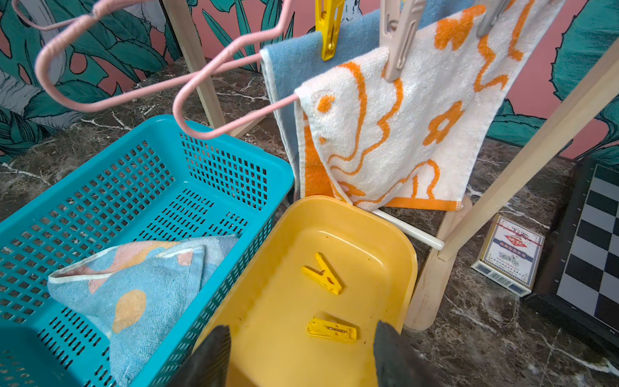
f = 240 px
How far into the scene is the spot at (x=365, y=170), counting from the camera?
249 millimetres
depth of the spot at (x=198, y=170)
390 millimetres
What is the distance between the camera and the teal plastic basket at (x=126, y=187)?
339 millimetres
